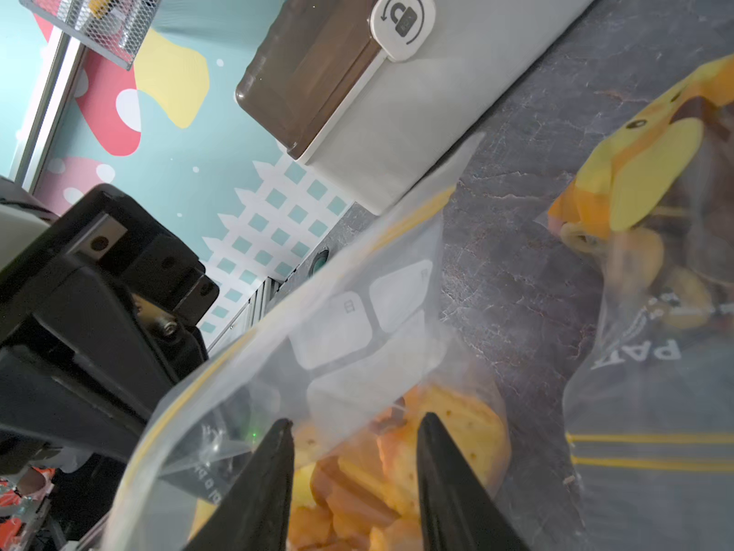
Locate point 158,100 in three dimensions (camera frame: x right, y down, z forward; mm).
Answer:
(-315, -246, 442)

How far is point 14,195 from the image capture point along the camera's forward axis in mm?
134

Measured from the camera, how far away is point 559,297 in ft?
0.683

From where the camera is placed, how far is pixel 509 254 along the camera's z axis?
0.819ft

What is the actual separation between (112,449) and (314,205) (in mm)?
513

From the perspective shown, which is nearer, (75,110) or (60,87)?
(60,87)

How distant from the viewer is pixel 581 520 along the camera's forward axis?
155 millimetres

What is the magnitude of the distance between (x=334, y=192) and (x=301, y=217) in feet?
0.263

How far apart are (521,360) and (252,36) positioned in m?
0.497

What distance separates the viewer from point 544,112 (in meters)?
0.289

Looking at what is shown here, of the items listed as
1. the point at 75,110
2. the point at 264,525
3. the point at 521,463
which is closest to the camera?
the point at 264,525

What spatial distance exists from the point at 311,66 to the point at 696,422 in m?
0.326

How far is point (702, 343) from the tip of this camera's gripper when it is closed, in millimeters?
110

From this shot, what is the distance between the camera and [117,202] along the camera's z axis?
0.397 feet

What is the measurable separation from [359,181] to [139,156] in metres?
0.389

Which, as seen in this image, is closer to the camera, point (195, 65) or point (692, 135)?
point (692, 135)

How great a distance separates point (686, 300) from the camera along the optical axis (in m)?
0.106

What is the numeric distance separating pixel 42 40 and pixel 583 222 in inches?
25.13

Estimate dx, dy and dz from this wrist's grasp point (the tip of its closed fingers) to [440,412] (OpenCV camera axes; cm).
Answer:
(2.5, -1.2, -0.8)

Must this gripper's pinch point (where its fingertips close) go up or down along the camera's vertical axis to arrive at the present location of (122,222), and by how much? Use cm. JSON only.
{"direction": "up", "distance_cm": 6.9}

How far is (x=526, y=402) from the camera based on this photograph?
0.195 m

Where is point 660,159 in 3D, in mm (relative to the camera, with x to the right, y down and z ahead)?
(122, -45, 134)

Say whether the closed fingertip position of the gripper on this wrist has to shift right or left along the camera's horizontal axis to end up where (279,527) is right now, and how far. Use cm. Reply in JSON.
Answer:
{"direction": "left", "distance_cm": 1.9}

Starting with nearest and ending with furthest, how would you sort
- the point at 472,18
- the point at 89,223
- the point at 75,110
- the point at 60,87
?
the point at 89,223 → the point at 472,18 → the point at 60,87 → the point at 75,110

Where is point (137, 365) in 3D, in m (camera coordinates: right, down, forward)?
(-0.079, 0.029, 0.103)

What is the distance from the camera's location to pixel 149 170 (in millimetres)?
495

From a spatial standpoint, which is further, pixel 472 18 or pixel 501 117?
pixel 501 117
